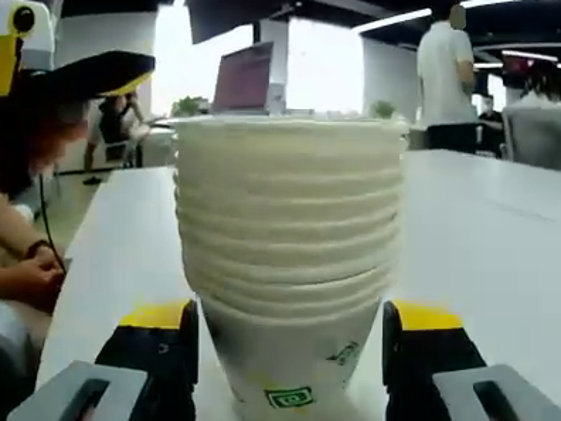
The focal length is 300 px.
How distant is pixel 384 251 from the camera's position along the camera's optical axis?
77mm

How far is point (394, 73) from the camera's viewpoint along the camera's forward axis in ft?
17.49

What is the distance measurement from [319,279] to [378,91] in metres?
6.11

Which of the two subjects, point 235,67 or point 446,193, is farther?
point 235,67

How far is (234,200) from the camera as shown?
0.07 metres

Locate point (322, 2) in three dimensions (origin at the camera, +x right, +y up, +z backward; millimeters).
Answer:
(667, 3284, -3907)

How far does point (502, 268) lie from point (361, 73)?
5.95 m

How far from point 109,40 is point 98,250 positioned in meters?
5.06

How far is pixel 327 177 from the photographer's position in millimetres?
63

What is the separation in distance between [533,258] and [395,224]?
0.955 ft

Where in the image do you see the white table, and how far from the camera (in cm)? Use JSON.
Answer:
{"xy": [524, 250], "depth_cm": 25.5}

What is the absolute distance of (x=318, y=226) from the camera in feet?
0.22

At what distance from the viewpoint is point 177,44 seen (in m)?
4.17

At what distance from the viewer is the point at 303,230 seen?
6.6 cm

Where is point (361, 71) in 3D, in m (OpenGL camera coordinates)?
(1.619, 2.705, -5.309)

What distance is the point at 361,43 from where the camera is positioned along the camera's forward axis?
16.800 feet

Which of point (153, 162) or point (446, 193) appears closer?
point (446, 193)

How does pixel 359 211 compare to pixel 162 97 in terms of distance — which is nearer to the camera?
pixel 359 211
